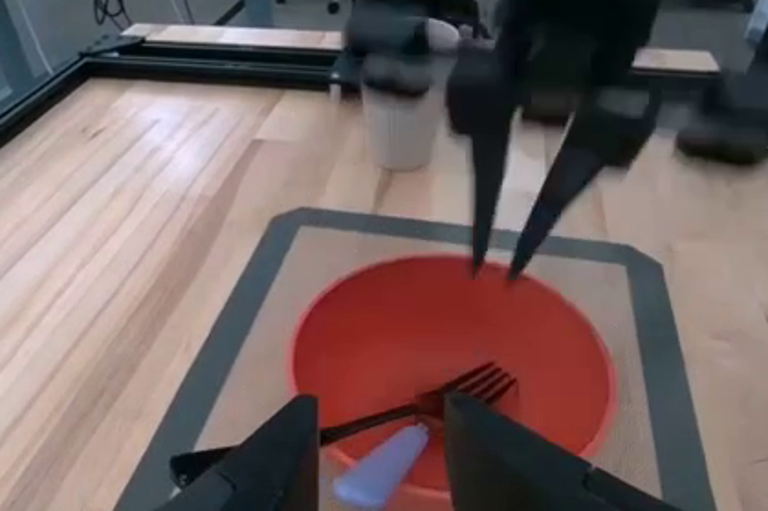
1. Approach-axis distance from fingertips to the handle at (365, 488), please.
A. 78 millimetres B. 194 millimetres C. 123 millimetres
A
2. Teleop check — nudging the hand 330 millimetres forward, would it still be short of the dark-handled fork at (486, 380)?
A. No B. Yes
A
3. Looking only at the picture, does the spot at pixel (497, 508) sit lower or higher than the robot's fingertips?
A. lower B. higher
A
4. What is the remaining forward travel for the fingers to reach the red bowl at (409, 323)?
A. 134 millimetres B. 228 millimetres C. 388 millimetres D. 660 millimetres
B
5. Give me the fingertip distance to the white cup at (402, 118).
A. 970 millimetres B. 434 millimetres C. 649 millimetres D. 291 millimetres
B
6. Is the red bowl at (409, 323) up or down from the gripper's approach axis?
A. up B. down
B
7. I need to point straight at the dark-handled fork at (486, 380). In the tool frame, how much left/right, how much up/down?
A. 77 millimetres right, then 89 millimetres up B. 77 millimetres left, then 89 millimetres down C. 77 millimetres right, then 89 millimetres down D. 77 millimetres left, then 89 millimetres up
C
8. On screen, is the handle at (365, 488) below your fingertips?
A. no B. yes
B
